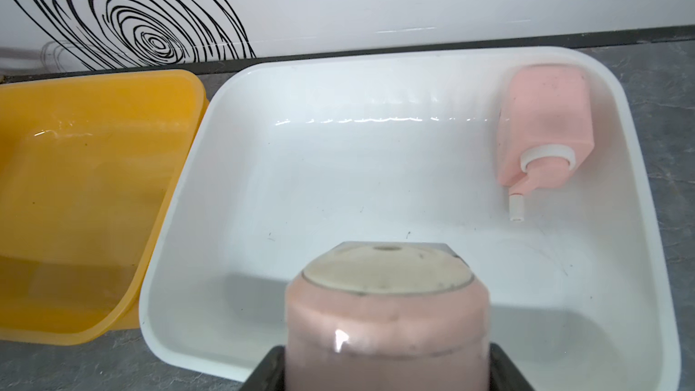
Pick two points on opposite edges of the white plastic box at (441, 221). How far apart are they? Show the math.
Actual span ≈ 35.9 cm
Edge pixels: (181, 174), (664, 262)
Span in pixels = √((664 − 181)² + (262 − 174)²) = 491 px
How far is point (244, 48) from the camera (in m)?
0.44
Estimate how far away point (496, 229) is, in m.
0.27
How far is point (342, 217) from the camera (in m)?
0.30
